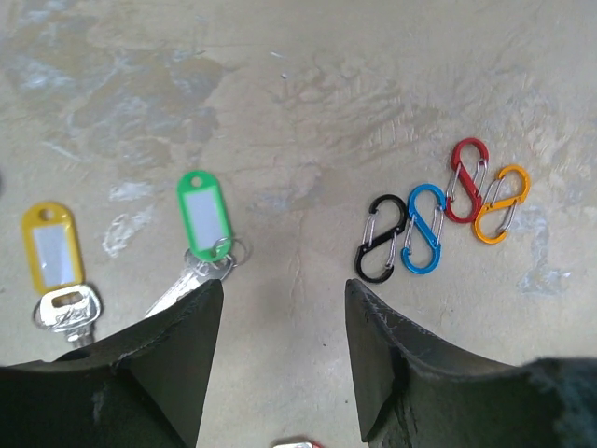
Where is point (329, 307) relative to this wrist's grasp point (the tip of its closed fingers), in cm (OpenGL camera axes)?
(2.3, -2.0, -5.4)

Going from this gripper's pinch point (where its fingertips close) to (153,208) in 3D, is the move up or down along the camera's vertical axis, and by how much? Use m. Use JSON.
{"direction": "up", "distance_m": 0.035}

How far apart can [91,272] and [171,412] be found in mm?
124

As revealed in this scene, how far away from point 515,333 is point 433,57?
0.175 metres

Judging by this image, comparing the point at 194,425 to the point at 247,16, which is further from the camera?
the point at 247,16

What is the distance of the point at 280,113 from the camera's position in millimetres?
201

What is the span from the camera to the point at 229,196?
0.642ft

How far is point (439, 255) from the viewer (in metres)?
0.208

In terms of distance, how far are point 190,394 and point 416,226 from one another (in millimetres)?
152

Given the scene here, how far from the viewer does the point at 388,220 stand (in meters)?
0.208

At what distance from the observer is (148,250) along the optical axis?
18.8cm

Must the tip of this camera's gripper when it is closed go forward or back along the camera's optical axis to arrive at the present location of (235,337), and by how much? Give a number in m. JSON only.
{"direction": "forward", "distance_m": 0.046}

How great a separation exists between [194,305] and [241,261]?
87 millimetres

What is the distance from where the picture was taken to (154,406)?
0.253 feet

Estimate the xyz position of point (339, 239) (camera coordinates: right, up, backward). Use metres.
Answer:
(0.020, -0.007, -0.204)

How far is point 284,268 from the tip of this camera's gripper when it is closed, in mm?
51

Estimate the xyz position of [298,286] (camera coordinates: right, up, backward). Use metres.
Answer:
(-0.003, -0.032, -0.200)

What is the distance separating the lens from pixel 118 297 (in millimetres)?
185

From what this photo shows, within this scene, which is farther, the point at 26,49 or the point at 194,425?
the point at 26,49

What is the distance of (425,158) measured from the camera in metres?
0.214

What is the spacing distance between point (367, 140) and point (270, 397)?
0.153 meters

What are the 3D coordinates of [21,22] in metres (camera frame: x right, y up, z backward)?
(-0.142, 0.103, -0.182)

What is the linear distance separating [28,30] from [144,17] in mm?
57

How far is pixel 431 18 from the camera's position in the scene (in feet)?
0.711
